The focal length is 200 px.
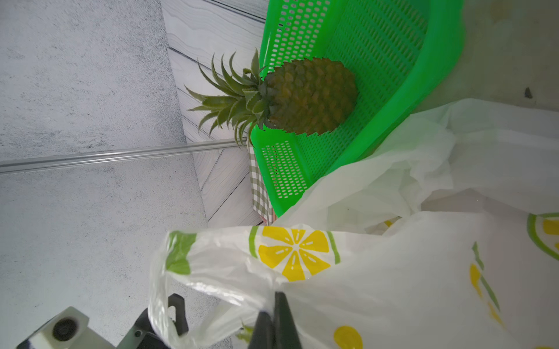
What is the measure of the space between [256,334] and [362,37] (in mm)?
317

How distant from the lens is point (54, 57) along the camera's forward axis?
0.398 meters

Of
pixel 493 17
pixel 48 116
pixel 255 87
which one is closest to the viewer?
pixel 493 17

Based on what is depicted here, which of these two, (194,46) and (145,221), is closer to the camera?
(194,46)

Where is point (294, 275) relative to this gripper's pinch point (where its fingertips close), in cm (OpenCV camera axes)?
(1.1, 0.1, 2.6)

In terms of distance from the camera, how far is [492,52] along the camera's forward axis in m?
0.151

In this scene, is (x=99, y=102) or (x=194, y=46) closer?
(x=194, y=46)

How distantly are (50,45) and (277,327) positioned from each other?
61.4cm

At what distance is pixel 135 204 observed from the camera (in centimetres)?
73.7

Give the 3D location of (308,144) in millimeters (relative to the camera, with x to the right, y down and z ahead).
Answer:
(70, -82, 416)

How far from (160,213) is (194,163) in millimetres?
224

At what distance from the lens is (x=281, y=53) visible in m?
0.327

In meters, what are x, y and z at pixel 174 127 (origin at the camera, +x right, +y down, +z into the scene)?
(-0.366, -0.196, 0.708)

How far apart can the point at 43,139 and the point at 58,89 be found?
0.230m

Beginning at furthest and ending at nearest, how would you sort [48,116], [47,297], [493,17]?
[47,297]
[48,116]
[493,17]

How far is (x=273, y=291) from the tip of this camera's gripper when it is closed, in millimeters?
16

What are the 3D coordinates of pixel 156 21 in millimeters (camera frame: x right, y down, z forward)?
(-238, -306, 391)

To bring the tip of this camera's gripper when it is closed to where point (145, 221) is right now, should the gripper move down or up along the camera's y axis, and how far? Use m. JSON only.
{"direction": "down", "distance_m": 0.075}

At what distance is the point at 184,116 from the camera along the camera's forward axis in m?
0.668

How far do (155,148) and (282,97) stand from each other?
0.718 metres

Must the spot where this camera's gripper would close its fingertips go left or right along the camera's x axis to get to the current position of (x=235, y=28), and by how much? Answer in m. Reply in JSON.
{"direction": "left", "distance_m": 0.089}

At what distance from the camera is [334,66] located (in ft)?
0.824

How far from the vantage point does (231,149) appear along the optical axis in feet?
2.953

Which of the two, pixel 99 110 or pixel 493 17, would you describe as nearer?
pixel 493 17

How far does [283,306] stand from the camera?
0.081m

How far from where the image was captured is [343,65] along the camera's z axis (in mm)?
264
